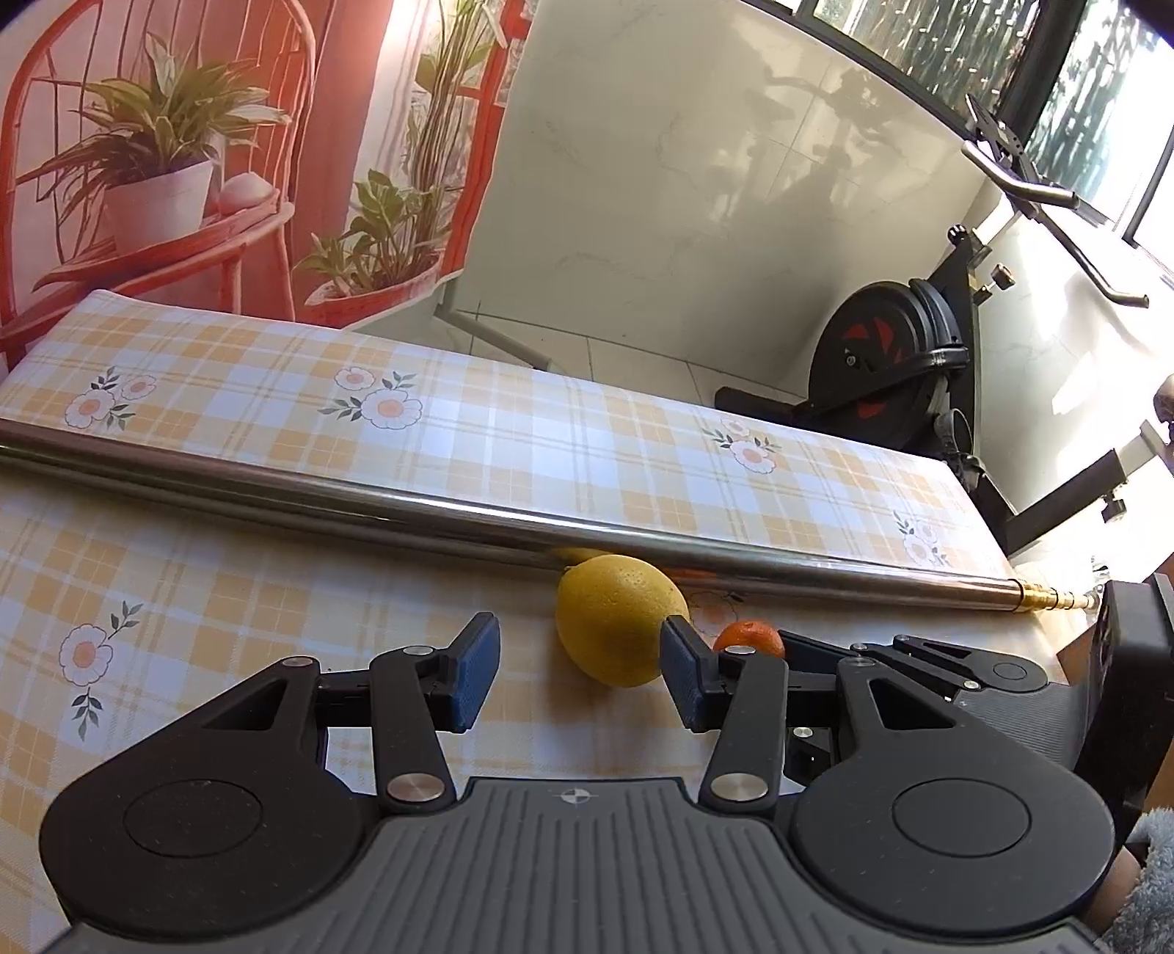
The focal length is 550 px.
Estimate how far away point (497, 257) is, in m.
1.213
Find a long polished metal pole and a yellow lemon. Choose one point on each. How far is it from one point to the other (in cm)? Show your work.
Long polished metal pole: at (263, 494), depth ≈ 23.1 cm
Yellow lemon: at (613, 604), depth ≈ 22.1 cm
Offset in the image plane ≈ 17.0 cm
Depth offset = 23.1 − 22.1 = 1.0 cm
Distance = √(offset in the image plane² + depth offset²) = √(17.0² + 1.0²) = 17.0 cm
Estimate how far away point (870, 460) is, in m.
0.483
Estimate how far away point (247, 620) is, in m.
0.209
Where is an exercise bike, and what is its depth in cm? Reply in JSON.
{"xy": [894, 365], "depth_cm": 103.7}
